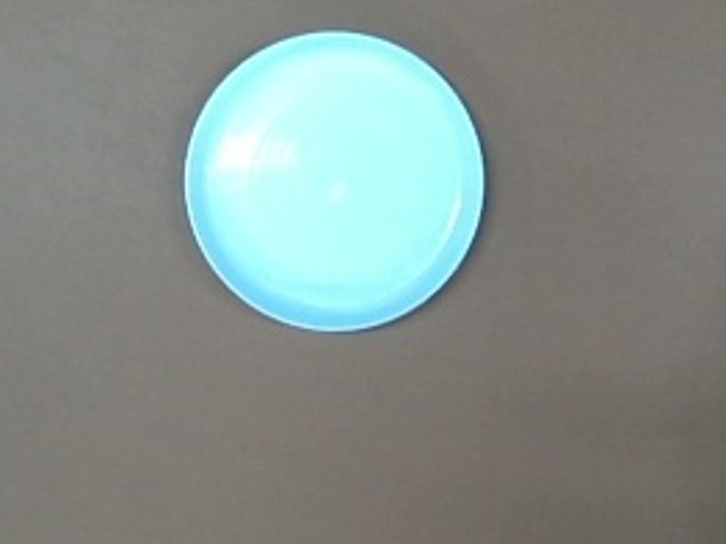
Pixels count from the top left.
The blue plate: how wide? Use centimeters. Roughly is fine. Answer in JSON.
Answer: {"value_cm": 19}
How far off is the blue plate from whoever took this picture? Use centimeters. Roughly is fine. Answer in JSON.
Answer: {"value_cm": 68}
